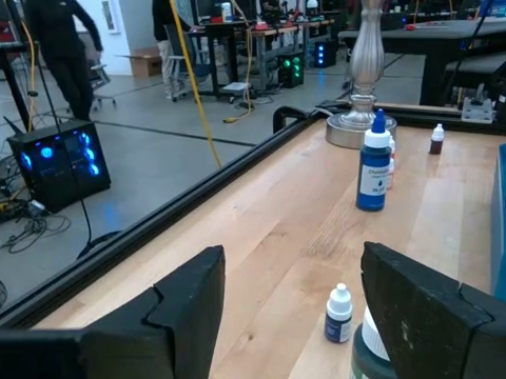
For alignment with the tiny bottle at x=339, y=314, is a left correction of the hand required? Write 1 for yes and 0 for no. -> 0
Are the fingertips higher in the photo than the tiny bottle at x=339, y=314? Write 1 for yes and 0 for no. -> 1.
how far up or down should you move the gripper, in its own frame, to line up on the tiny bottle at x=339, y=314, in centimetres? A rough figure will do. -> The gripper should go 10 centimetres down.
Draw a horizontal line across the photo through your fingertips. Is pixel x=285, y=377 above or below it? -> In the photo, pixel x=285, y=377 is below the fingertips.
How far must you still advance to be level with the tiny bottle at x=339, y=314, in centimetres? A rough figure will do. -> 10 centimetres from the fingertips.
